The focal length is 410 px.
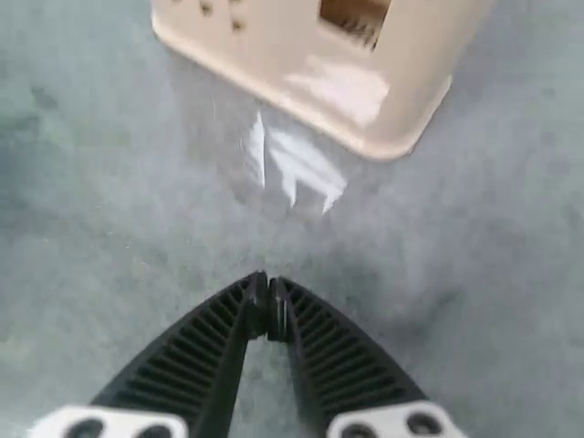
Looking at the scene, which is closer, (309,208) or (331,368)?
(331,368)

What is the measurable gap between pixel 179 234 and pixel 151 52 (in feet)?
0.316

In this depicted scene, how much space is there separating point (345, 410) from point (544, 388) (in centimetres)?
11.9

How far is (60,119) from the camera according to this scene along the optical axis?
0.186 meters

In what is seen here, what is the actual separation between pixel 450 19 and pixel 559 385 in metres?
0.140

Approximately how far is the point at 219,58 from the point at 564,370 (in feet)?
0.646

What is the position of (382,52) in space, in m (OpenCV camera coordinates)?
(0.027, -0.055, 0.135)

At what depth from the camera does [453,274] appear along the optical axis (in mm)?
172

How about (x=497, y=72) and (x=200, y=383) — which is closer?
(x=200, y=383)

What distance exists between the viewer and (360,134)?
0.180 m

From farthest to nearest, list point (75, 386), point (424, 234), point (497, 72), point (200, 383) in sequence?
1. point (497, 72)
2. point (424, 234)
3. point (75, 386)
4. point (200, 383)

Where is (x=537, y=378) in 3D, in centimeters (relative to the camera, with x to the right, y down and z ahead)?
(9.1, 6.1, 15.9)

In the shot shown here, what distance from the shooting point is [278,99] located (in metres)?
0.190

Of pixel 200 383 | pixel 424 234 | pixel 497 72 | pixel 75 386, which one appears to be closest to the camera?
pixel 200 383

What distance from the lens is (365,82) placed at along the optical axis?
15.1 centimetres

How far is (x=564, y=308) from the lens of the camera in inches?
6.68

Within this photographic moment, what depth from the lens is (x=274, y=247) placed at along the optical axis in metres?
0.171

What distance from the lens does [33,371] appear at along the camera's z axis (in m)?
0.148

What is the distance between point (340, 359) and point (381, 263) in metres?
0.084

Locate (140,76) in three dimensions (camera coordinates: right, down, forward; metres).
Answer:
(-0.077, -0.068, 0.197)

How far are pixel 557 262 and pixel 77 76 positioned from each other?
232 mm

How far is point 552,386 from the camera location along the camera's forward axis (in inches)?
6.24
